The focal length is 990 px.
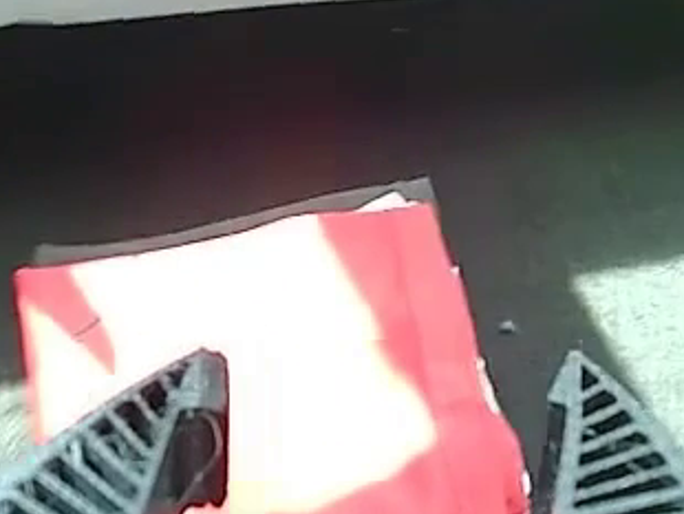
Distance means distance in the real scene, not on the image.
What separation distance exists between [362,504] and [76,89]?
265 millimetres

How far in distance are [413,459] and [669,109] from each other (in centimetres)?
31.1

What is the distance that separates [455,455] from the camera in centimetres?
34.7

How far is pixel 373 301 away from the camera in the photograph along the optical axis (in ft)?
1.252

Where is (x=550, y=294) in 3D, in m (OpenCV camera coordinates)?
(0.100, 0.018, 0.483)

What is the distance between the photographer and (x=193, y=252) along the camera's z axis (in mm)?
394

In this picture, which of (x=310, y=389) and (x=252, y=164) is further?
(x=252, y=164)

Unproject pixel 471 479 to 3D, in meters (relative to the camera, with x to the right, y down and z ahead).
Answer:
(0.044, 0.076, 0.343)

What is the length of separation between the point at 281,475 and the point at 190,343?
0.062m

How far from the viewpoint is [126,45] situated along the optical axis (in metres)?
0.511

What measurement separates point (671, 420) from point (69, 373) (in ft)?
0.882

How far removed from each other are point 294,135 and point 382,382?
181mm

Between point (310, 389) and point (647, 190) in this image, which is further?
point (647, 190)

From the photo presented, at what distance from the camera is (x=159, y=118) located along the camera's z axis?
19.29 inches

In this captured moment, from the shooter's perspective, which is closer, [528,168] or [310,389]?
[310,389]

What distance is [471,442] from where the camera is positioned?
350mm

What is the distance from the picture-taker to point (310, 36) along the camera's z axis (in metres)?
0.541

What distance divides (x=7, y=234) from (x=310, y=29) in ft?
0.668

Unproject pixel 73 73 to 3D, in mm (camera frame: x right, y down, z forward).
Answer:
(-135, -92, 494)

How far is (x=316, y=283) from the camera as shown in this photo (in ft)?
1.270

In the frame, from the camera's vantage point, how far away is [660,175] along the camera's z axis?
537mm
